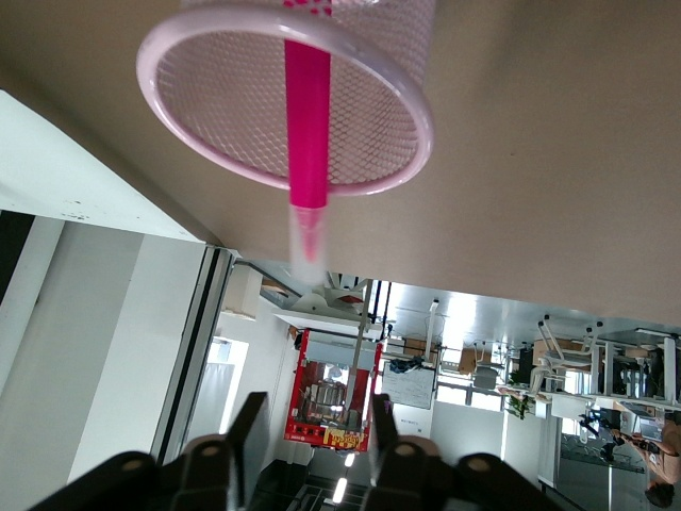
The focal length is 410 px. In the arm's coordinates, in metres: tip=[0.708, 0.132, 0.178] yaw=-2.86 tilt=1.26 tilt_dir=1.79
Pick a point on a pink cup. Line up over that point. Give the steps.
Pink cup: pixel (362, 177)
Going straight down, the gripper lands at: (389, 36)
Gap right in the image ≈ 0.001 m
Gap up in the image ≈ 0.021 m (measured parallel to the ground, though from here the point appears below the landing spot)
Image right, in the arm's axes = (cos(yaw), sin(yaw)) = (cos(-2.86), sin(-2.86)) = (-0.961, -0.278)
Image up, in the arm's axes = (-sin(yaw), cos(yaw)) = (0.278, -0.961)
Move = gap right · image right + gap up · image up = 0.001 · (-0.961, -0.278) + 0.021 · (0.278, -0.961) = (0.005, -0.020) m
Goal = tip + move = (0.708, 0.132) + (0.005, -0.020) = (0.713, 0.112) m
Length of the move = √(0.005² + (-0.020)²) = 0.021 m
Lined up already (within 0.02 m)? 0.021 ≥ 0.02, so no
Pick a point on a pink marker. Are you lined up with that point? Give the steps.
Pink marker: pixel (306, 118)
Going straight down, the gripper lands at: (389, 36)
Gap right in the image ≈ -0.018 m
Gap up in the image ≈ 0.058 m (measured parallel to the ground, though from here the point appears below the landing spot)
Image right, in the arm's axes = (cos(yaw), sin(yaw)) = (cos(-2.86), sin(-2.86)) = (-0.961, -0.278)
Image up, in the arm's axes = (-sin(yaw), cos(yaw)) = (0.278, -0.961)
Move = gap right · image right + gap up · image up = -0.018 · (-0.961, -0.278) + 0.058 · (0.278, -0.961) = (0.033, -0.051) m
Goal = tip + move = (0.708, 0.132) + (0.033, -0.051) = (0.741, 0.081) m
Length of the move = √(0.033² + (-0.051)²) = 0.061 m
Lined up (within 0.02 m)? 0.061 ≥ 0.02, so no
